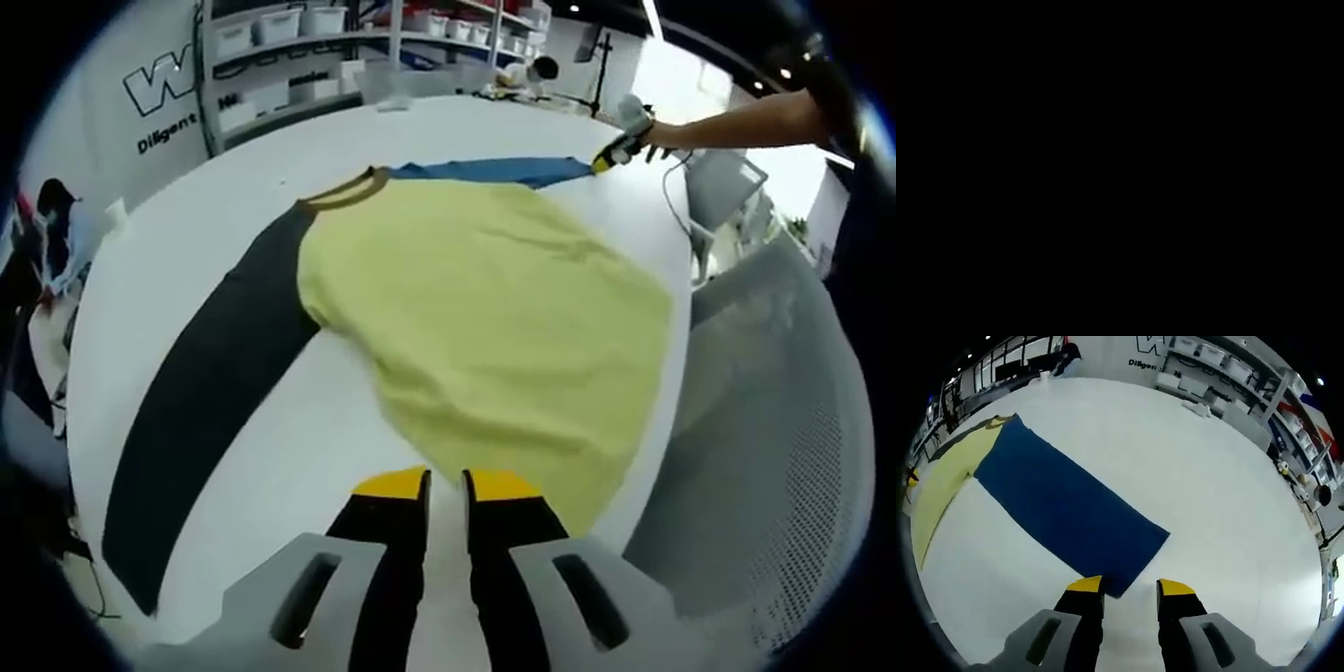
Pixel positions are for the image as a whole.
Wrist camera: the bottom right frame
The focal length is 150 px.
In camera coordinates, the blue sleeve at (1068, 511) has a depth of 14.9 cm.
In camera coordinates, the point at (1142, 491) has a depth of 18.7 cm.
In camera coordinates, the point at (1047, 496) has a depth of 15.3 cm.
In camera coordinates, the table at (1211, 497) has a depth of 21.1 cm.
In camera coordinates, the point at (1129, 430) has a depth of 26.7 cm.
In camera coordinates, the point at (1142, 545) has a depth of 14.7 cm.
